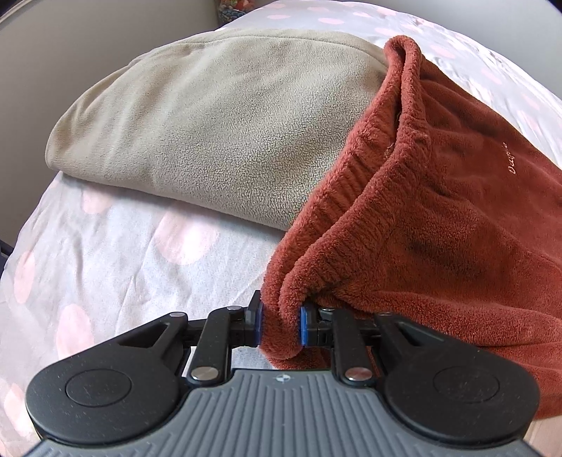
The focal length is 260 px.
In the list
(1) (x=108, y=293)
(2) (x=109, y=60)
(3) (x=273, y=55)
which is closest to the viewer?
(1) (x=108, y=293)

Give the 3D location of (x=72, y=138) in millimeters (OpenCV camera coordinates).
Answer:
(-259, -122, 233)

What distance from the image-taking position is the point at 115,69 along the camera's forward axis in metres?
0.878

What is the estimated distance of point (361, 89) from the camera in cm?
21.0

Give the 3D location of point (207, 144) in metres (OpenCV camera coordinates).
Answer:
(-0.061, -0.076, 0.202)

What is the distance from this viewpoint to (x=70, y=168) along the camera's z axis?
0.228 m

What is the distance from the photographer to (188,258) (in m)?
0.208

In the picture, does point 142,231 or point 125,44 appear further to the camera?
point 125,44

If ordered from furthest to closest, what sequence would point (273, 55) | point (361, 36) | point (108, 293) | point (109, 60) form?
point (109, 60) > point (361, 36) > point (273, 55) > point (108, 293)

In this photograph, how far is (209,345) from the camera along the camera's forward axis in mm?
73

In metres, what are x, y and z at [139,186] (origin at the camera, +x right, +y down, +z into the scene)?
(-0.129, -0.046, 0.213)

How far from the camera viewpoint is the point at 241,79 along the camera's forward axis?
228 millimetres

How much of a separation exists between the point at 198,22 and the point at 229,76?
160.6cm

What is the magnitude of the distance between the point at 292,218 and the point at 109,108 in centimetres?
25.8

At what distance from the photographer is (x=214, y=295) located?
0.637ft

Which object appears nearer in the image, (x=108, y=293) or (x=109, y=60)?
(x=108, y=293)

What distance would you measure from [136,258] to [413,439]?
0.229 metres

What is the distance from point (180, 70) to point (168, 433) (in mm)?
335

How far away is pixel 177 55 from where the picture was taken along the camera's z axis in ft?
0.899

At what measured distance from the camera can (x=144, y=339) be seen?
0.077m

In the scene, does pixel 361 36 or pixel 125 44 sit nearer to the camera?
pixel 361 36

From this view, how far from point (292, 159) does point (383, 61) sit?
0.190 m

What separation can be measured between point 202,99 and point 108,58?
1157 mm
